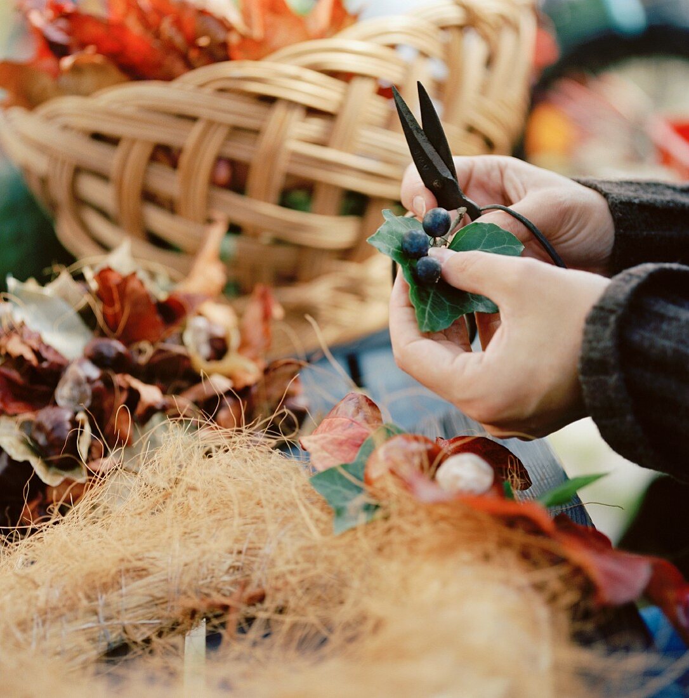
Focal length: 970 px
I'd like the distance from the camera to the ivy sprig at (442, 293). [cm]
It's roughly 50.0 cm from the lens.
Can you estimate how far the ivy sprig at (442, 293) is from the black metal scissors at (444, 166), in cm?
Straight line: 8.3 cm.
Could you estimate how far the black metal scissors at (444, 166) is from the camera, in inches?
It's roughly 21.2 in from the lens.
